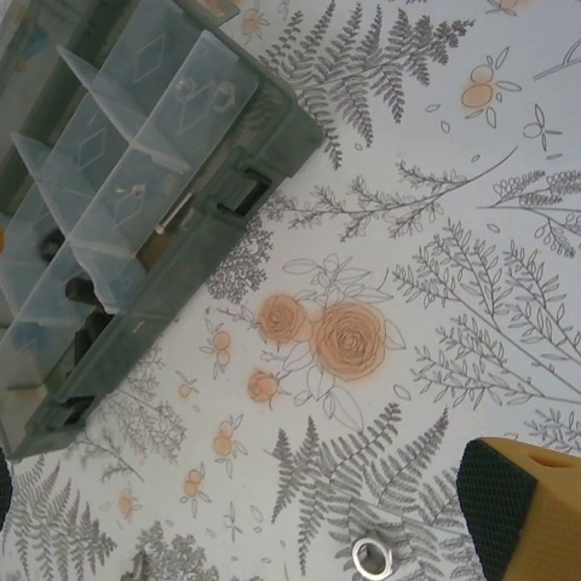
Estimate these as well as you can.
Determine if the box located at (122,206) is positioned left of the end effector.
yep

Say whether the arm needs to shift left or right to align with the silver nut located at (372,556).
I'm going with right.

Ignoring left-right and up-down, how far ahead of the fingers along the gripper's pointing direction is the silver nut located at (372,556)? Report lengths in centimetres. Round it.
It's 7 centimetres.

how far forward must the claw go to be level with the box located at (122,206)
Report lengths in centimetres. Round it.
22 centimetres forward.

